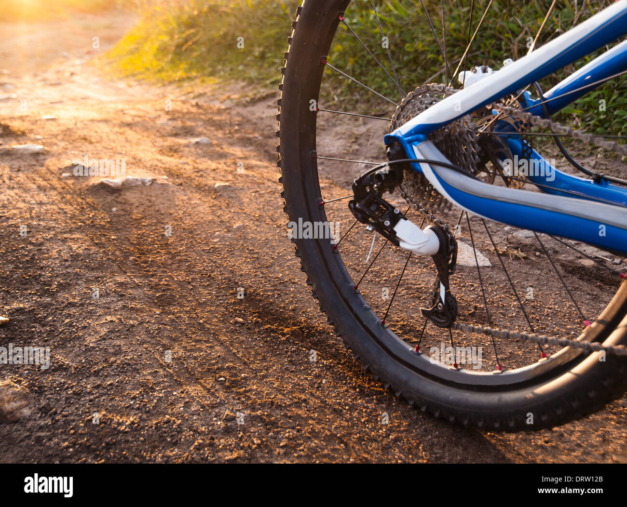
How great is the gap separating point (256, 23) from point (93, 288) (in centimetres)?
597

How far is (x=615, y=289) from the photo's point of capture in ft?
8.04

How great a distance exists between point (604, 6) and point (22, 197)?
4456 millimetres

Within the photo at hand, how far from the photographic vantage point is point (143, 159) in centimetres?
396

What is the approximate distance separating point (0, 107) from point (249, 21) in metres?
3.62

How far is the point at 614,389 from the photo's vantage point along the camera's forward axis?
1.18 meters

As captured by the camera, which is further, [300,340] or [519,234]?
[519,234]

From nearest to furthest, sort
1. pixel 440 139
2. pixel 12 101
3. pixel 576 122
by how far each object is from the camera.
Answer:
pixel 440 139, pixel 576 122, pixel 12 101

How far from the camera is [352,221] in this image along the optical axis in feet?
10.00

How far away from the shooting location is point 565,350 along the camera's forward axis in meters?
1.34

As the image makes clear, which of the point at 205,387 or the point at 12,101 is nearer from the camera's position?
the point at 205,387

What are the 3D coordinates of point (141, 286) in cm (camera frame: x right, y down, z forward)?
(-87, 16, 234)

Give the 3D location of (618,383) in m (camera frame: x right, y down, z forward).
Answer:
(0.77, 0.33, 1.18)

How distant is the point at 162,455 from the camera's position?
4.87 ft

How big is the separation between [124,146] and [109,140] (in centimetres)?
29

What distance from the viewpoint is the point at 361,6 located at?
535 centimetres

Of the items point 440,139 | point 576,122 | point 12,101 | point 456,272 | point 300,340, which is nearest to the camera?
point 440,139

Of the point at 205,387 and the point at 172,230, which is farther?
the point at 172,230

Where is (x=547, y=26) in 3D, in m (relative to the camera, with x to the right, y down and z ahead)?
(1.99, -1.93, 3.96)

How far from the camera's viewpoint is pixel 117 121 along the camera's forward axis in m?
5.16

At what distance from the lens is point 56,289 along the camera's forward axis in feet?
7.27

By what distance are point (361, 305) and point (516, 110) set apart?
87cm

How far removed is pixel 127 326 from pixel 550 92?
1880 mm
